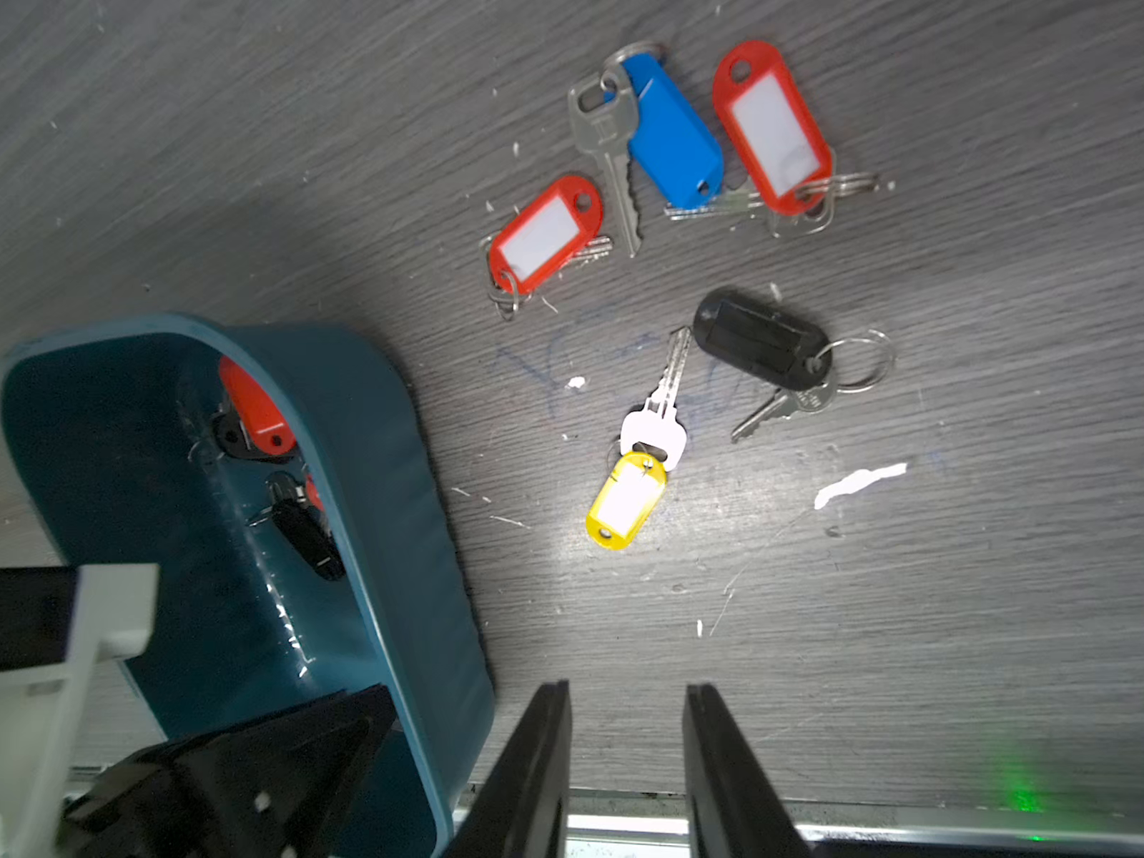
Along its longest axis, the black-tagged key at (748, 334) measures 4.9 cm.
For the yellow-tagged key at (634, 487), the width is 2.2 cm.
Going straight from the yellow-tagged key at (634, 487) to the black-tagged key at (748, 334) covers 7.3 cm.
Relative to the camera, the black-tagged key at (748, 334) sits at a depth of 16.7 cm.
